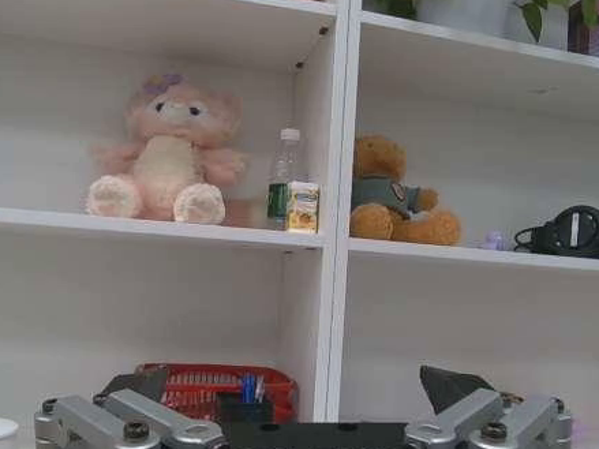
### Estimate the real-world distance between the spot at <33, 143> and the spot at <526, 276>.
Roughly 989 millimetres

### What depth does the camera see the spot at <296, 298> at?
Roughly 881 millimetres

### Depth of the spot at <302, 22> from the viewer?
Roughly 829 millimetres

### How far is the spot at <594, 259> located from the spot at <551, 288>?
Roughly 269 millimetres

